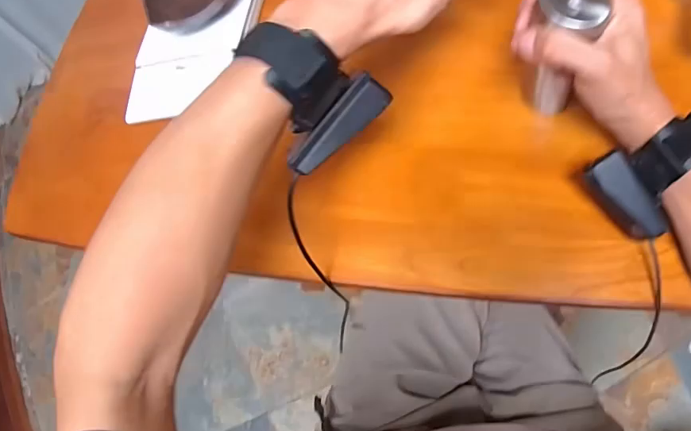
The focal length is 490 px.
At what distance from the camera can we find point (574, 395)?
0.467 metres

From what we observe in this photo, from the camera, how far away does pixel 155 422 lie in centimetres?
21.9

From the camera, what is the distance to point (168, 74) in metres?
0.460

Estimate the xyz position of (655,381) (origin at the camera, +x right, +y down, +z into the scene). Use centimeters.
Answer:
(66.5, 37.7, 87.7)

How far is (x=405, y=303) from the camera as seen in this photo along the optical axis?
487 mm

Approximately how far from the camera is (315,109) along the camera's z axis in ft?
0.867

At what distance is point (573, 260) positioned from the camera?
334mm

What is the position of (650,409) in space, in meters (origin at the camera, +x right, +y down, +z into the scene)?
(0.642, 0.436, 0.851)

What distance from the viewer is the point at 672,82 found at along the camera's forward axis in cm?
35.0

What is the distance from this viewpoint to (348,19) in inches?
9.57

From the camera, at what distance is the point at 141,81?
467 millimetres
